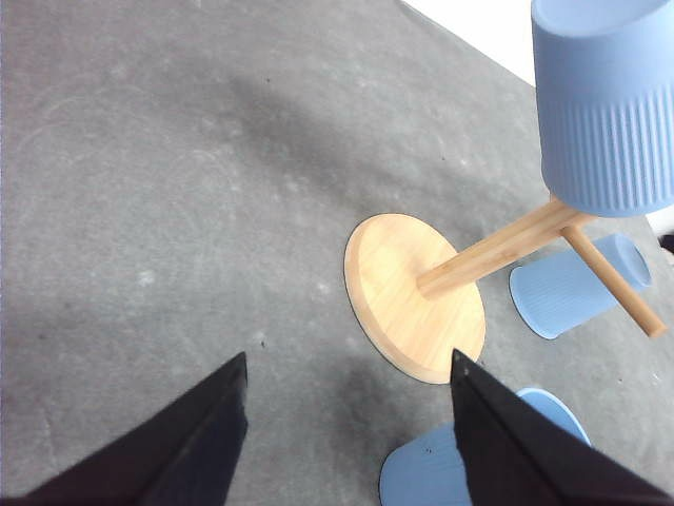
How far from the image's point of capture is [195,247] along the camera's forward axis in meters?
0.306

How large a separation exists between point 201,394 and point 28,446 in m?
0.163

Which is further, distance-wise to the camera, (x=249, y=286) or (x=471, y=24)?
(x=471, y=24)

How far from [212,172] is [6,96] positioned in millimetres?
124

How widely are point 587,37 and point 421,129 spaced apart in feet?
1.245

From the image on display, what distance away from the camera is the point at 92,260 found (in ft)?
0.865

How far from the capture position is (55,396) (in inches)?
8.84

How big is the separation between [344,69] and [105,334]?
0.375m

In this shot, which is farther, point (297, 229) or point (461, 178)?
point (461, 178)

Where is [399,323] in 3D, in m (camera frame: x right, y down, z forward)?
(0.038, 0.055, 0.369)

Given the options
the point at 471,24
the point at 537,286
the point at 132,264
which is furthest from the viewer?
the point at 471,24

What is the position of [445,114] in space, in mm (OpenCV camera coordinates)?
(122, -175, 610)

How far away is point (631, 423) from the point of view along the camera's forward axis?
53.9cm

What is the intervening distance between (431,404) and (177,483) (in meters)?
0.309

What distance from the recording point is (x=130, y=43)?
35.0cm

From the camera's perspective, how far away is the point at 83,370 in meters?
0.237

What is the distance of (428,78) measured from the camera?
624 millimetres

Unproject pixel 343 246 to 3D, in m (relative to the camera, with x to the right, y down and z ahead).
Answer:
(-0.005, -0.005, 0.389)

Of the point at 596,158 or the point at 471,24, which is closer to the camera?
the point at 596,158

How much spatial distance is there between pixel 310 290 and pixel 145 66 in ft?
0.659

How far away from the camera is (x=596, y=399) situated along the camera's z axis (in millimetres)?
517

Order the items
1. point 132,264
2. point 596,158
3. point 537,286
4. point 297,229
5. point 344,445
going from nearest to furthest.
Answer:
point 596,158, point 132,264, point 344,445, point 297,229, point 537,286

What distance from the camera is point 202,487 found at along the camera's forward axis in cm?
9.3
